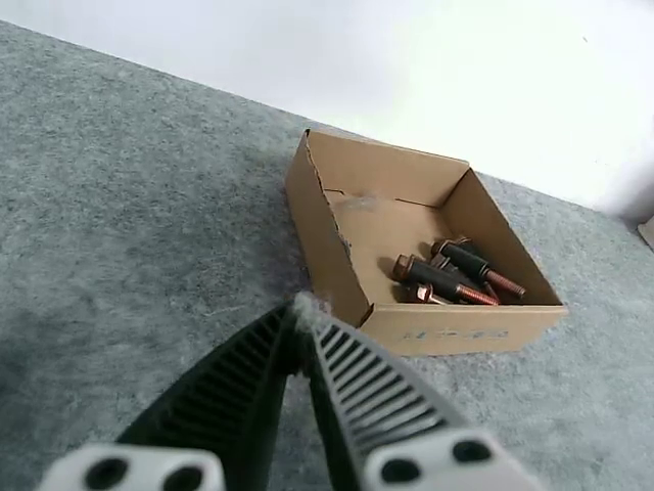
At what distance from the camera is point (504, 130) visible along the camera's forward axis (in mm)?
481

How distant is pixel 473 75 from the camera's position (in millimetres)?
437

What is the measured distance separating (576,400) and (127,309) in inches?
11.15

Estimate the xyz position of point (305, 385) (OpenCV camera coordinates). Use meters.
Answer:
(-0.011, 0.071, 0.235)

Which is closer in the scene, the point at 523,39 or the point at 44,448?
the point at 44,448

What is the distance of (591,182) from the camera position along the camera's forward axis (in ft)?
1.782

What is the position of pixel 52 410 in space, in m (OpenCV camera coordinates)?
(-0.110, 0.066, 0.185)

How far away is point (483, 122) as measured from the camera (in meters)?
0.472

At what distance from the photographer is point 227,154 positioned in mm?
347

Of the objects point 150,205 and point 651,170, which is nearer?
point 150,205

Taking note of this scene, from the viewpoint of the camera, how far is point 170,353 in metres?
0.220

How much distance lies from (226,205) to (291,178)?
0.053 meters

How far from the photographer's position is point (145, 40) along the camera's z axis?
377mm

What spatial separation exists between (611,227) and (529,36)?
0.251m

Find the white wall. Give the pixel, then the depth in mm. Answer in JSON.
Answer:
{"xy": [460, 82], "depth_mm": 440}

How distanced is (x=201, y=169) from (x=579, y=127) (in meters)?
0.400

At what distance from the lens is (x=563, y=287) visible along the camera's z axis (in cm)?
40.0

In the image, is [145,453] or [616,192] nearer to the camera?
[145,453]
